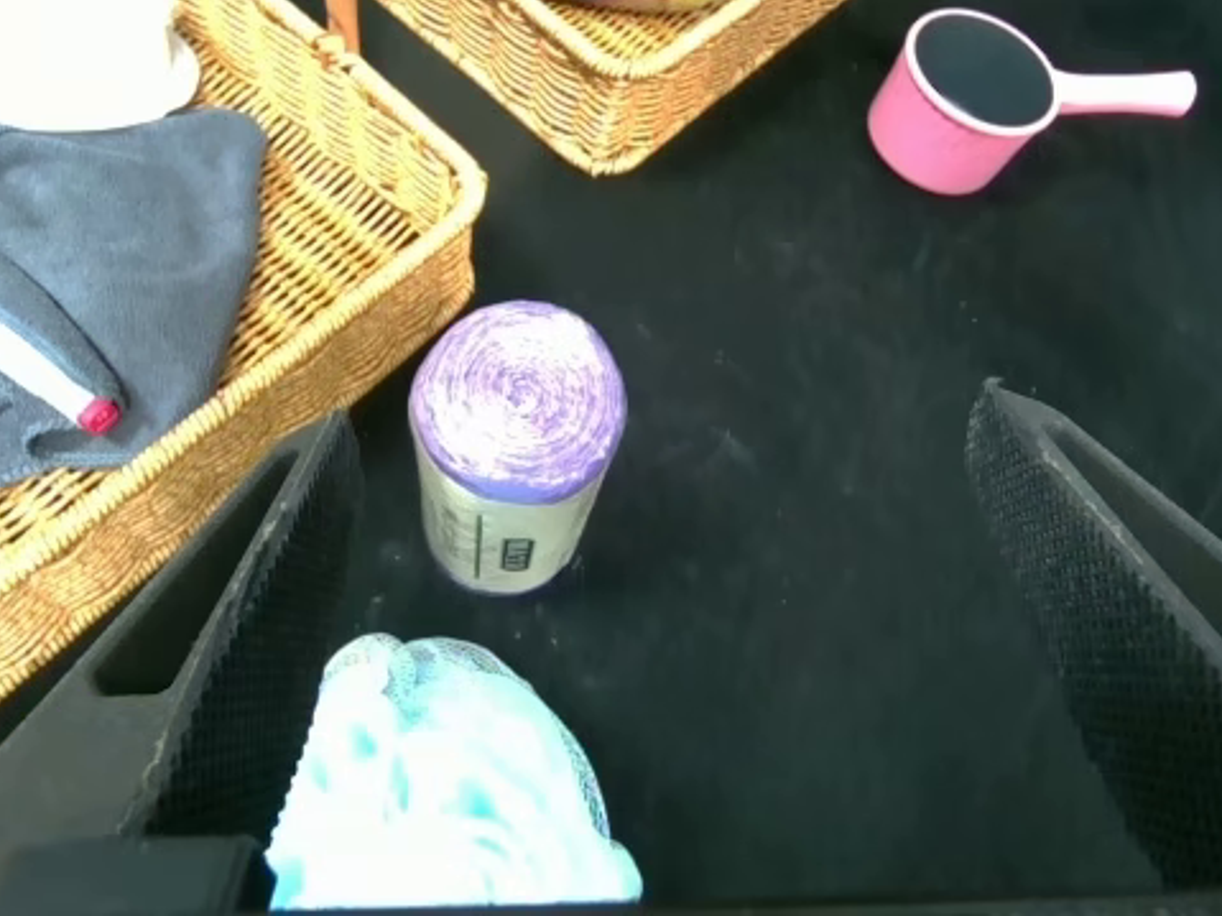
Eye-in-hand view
If you had to point to where the smooth pink saucepan isn't, would you point right or left of centre?
Options: left | right
left
Which way, right or left, would the roll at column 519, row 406 travel in the picture if someone kicked it straight away from the smooth pink saucepan?
Options: right | left
left
If a sonar at the camera pinged, whose echo would come back last, the smooth pink saucepan or the roll?
Options: the smooth pink saucepan | the roll
the smooth pink saucepan
If rows were numbered upward starting from the bottom edge, which of the roll or the smooth pink saucepan would be in a higher-numbered row?
Options: the roll | the smooth pink saucepan
the smooth pink saucepan
If a background remover erased everything farther away than the nearer of the smooth pink saucepan and the roll, would the smooth pink saucepan survive?
Options: no | yes
no
